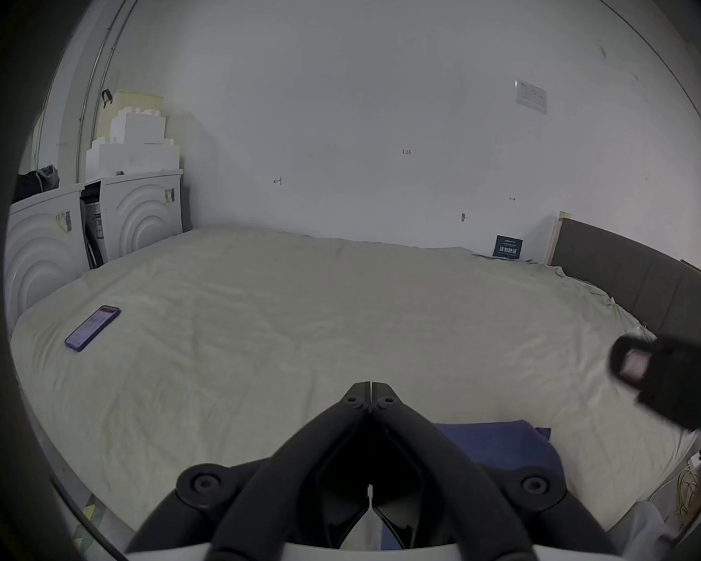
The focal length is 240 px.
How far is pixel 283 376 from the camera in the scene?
330 mm

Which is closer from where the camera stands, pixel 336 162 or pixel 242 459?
pixel 242 459

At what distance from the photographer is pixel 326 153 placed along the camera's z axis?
1.081m

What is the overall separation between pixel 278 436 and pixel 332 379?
0.119m

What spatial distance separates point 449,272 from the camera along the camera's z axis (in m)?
0.785

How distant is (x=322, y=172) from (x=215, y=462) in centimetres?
118.3

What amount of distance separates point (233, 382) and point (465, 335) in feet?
1.417

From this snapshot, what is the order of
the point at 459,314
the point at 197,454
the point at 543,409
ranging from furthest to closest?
the point at 459,314 → the point at 543,409 → the point at 197,454

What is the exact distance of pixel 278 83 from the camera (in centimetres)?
95.0

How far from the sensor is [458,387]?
325mm

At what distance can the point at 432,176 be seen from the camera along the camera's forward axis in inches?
41.74

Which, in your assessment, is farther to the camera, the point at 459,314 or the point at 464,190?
the point at 464,190

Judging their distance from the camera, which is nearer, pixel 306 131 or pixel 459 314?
pixel 459 314

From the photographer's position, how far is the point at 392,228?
1181 mm

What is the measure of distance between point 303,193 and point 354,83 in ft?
2.060

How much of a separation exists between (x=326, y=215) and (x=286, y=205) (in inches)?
8.76

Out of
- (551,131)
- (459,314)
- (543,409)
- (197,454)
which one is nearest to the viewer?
(197,454)

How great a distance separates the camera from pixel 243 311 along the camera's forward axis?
472 millimetres

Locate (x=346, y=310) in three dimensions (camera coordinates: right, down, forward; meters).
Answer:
(-0.009, 0.064, 0.513)

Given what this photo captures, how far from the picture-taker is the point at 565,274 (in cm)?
88.4

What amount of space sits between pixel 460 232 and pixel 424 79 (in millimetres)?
821

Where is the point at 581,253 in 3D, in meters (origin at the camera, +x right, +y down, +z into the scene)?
(1.081, -0.131, 0.774)

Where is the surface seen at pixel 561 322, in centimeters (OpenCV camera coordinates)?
(57.9, 11.8, 48.4)
